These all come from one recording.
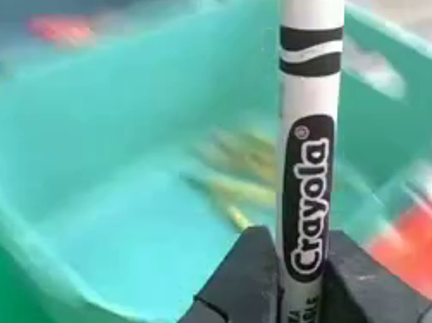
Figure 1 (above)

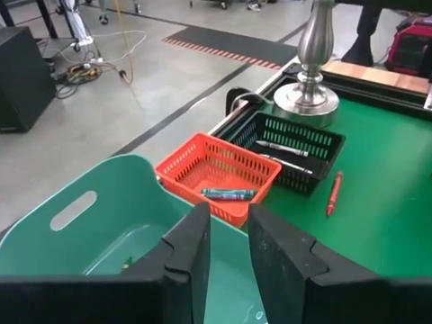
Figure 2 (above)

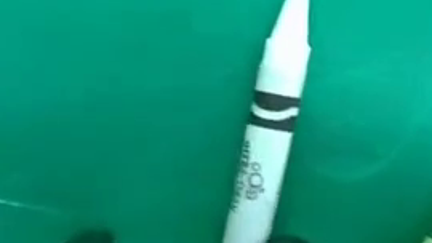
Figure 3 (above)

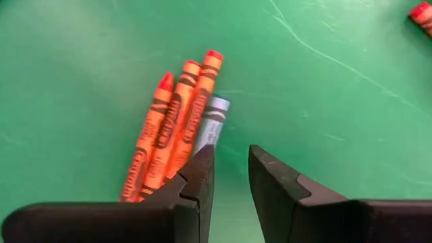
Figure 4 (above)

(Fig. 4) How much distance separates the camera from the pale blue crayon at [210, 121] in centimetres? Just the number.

11.5

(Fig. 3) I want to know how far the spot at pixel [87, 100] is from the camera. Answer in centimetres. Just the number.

10.3

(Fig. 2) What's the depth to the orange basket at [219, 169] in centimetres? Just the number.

48.7

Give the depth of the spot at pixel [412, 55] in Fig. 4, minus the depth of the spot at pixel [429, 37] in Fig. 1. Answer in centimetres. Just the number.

-223.8

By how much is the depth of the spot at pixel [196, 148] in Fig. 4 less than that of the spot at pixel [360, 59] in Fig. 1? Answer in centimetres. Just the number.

29.6

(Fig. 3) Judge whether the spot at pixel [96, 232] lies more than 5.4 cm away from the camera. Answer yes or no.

Yes

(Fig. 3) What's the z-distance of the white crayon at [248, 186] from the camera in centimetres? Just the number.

10.3

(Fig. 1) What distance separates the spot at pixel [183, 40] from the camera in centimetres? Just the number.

38.8

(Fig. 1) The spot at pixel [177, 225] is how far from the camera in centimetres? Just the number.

38.7

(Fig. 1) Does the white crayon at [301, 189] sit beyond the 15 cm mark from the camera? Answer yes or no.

No

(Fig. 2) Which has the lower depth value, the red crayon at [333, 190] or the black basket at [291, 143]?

red crayon

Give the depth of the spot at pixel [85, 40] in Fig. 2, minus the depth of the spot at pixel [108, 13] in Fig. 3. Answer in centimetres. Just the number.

306.1

